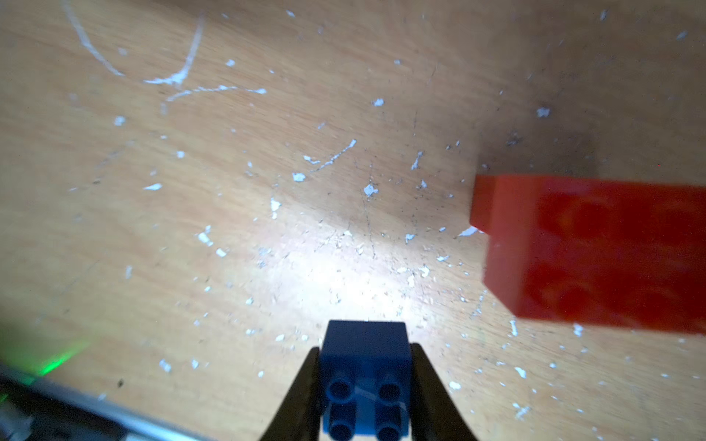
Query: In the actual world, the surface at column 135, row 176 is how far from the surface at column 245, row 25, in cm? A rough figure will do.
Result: roughly 12 cm
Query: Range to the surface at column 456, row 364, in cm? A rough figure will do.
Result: roughly 19 cm
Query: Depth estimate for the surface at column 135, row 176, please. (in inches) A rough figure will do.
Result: roughly 7 in
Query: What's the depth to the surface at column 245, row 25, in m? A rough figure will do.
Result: roughly 0.16 m
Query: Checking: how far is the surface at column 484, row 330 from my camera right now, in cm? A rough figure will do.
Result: roughly 18 cm
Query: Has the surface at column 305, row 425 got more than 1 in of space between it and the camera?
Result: yes
